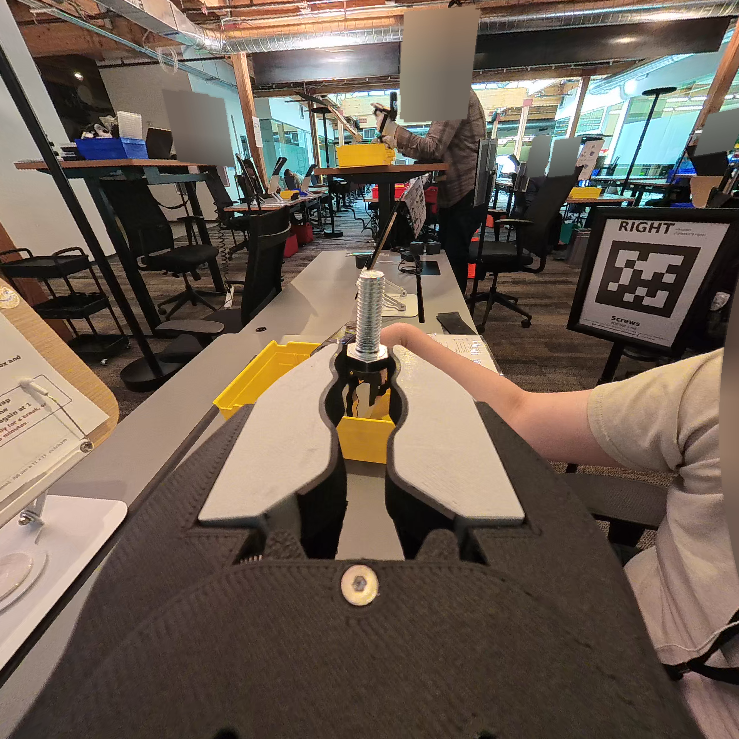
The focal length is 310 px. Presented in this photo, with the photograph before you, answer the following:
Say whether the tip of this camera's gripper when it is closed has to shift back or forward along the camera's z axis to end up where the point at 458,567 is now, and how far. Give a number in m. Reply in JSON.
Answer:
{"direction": "back", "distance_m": 0.092}

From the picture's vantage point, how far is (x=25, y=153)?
12.484 ft

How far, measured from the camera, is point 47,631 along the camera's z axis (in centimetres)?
32.3

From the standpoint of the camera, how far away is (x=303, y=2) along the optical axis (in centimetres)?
416.4

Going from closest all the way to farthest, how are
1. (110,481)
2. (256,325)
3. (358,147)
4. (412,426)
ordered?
(412,426), (110,481), (256,325), (358,147)

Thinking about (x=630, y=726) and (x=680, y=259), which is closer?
(x=630, y=726)

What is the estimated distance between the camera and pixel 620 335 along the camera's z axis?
0.78 meters

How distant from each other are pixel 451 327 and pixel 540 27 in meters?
6.04

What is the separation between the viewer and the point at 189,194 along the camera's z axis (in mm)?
2829

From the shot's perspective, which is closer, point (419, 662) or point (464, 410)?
point (419, 662)

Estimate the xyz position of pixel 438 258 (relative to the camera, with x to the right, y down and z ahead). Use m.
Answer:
(0.385, -0.625, 1.738)

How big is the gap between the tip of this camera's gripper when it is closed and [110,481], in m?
0.56

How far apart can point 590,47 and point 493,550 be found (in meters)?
7.24

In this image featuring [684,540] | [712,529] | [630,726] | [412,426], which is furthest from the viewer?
[684,540]

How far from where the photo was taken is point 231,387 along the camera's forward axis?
513 millimetres

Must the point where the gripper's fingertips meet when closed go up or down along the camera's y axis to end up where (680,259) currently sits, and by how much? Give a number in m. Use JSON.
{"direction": "up", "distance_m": 0.215}

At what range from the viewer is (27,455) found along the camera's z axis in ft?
1.04

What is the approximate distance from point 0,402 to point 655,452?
706 mm

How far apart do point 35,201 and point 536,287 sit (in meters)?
6.08

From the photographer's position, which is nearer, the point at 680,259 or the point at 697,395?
the point at 697,395

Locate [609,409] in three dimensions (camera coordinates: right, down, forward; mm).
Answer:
(298, 50, 385)

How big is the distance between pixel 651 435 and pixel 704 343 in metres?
1.49

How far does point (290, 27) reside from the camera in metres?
4.46

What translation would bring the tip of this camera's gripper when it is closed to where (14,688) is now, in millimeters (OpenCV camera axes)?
(-329, 305, 144)

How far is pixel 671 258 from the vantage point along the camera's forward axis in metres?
0.65

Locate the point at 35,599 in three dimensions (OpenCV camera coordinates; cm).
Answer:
(-37.2, 25.6, 34.5)

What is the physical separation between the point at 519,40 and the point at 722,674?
22.867ft
